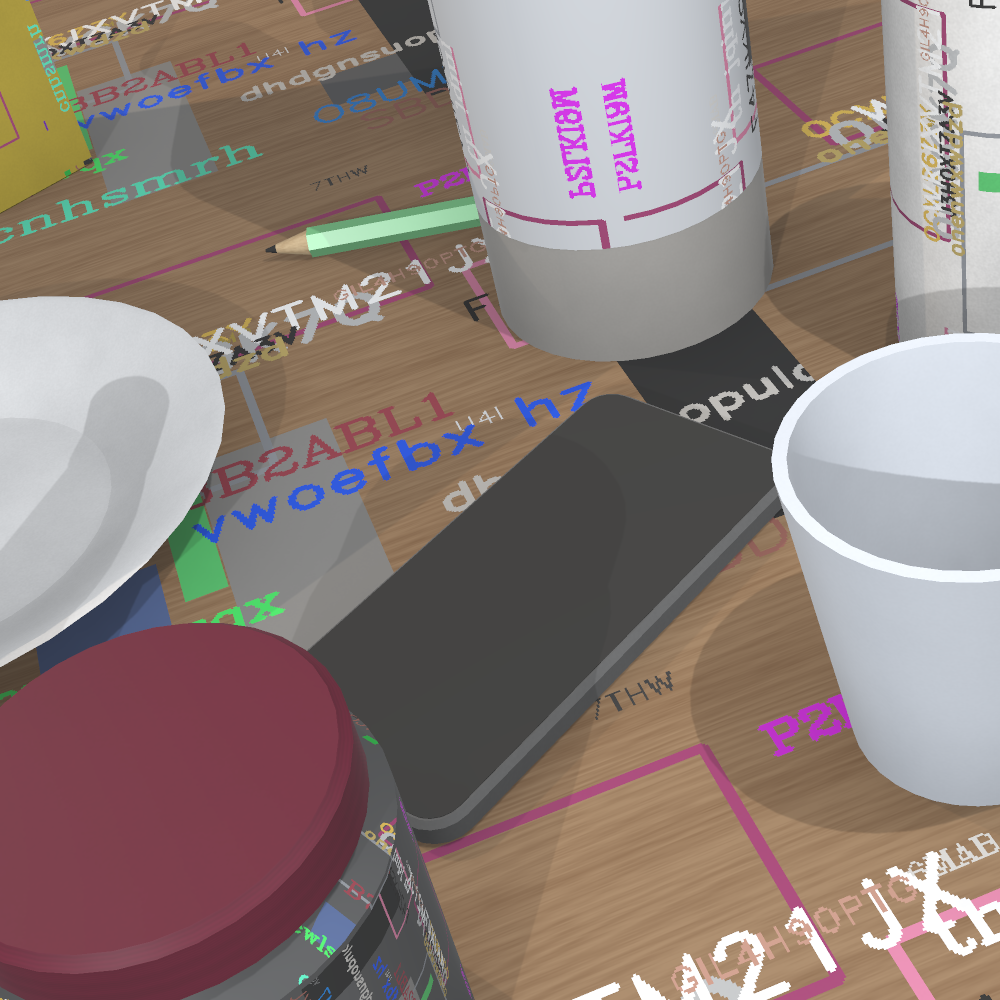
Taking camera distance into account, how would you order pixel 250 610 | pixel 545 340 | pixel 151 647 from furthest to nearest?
pixel 545 340
pixel 250 610
pixel 151 647

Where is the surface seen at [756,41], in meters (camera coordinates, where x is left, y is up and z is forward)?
(-0.098, 0.175, 0.639)

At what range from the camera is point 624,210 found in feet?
1.54

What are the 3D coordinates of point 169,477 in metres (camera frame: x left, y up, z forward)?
(0.094, 0.006, 0.478)

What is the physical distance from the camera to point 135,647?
0.30m

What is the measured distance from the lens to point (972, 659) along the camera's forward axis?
0.32 meters

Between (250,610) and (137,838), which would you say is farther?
(250,610)

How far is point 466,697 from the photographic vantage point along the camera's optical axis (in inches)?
15.78

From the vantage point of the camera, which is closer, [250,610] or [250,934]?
[250,934]

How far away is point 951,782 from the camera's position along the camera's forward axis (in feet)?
1.16

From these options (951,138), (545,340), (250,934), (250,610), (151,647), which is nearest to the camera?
(250,934)

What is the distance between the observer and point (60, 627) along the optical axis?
0.43 metres

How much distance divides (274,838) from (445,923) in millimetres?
68

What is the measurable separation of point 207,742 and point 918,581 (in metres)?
0.13

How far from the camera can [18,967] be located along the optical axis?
0.26 m

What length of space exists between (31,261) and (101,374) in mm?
112

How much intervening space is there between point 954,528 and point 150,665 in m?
0.18

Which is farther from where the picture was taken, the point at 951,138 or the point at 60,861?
the point at 951,138

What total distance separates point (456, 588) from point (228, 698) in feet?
0.48

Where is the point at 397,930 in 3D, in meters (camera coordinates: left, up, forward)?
(0.017, -0.073, 0.285)

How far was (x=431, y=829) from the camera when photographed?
1.230 ft

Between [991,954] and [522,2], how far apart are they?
0.26m

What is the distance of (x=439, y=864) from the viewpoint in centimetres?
37.5
